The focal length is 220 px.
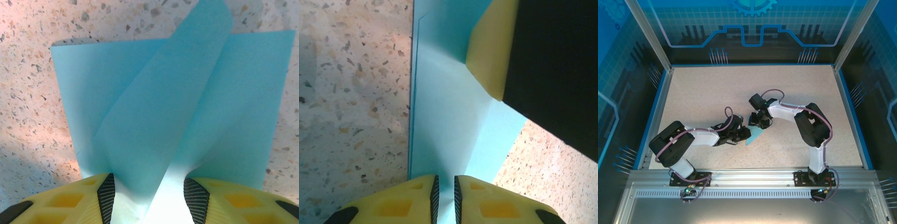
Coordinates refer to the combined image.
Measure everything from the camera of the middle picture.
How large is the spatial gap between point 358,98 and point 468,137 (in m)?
0.06

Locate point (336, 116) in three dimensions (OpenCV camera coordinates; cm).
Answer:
(-3.7, 0.2, 7.0)

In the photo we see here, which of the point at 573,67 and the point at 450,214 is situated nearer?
the point at 573,67

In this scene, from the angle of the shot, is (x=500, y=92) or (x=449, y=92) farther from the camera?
(x=449, y=92)

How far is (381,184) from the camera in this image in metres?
0.08

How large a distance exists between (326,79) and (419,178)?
0.05 meters

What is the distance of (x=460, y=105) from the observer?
106 millimetres

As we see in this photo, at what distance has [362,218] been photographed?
5.7cm

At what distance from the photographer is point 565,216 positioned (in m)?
0.22

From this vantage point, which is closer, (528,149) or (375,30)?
(375,30)

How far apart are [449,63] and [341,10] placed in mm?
48

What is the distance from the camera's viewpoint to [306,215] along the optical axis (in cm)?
6.9

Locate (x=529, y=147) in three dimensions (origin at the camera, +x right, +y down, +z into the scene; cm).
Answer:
(5.8, 2.5, 15.5)

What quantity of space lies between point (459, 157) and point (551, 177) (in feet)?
0.38

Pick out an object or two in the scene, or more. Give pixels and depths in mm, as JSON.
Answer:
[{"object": "paper", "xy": [443, 111], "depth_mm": 100}]

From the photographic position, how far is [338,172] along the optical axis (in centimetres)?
7.3

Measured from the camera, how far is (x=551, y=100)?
53mm

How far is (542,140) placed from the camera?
16.6 cm
